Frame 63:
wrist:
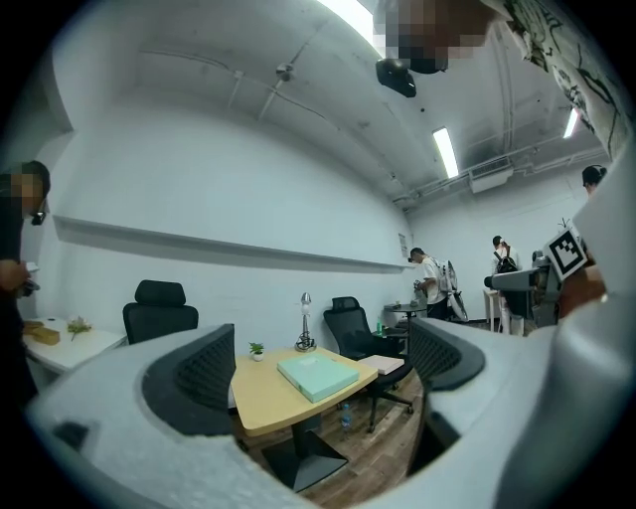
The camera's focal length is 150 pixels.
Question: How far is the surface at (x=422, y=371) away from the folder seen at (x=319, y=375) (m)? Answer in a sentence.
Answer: The distance is about 0.59 m.

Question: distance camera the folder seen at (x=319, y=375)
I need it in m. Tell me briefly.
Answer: Roughly 0.51 m.

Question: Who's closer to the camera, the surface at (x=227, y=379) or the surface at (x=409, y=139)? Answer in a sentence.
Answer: It's the surface at (x=227, y=379).

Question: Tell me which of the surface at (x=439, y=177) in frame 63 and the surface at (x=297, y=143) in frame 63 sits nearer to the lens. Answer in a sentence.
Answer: The surface at (x=297, y=143) in frame 63 is the nearer one.

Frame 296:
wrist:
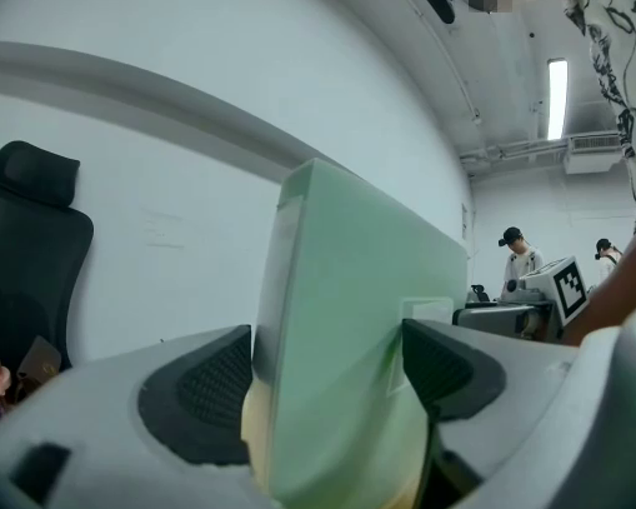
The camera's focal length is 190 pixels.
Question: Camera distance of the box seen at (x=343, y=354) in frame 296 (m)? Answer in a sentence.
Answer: It's 0.08 m away.

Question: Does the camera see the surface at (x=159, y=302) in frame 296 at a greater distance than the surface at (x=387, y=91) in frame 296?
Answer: no

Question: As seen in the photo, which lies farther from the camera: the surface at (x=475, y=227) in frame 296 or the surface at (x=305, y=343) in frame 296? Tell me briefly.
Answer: Looks like the surface at (x=475, y=227) in frame 296.

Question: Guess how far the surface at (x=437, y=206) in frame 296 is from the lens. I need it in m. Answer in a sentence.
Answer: I'd estimate 1.62 m.

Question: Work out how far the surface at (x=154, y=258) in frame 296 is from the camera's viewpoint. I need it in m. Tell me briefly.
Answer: About 0.53 m from the camera.

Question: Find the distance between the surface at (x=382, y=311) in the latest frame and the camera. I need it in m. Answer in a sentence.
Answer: It's 0.09 m away.

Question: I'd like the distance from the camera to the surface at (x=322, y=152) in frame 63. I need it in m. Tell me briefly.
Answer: 1.95 m from the camera.

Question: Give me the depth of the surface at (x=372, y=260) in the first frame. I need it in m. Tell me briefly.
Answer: 2.14 m or so.

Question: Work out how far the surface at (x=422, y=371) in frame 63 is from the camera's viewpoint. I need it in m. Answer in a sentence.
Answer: The camera is 0.09 m from the surface at (x=422, y=371) in frame 63.

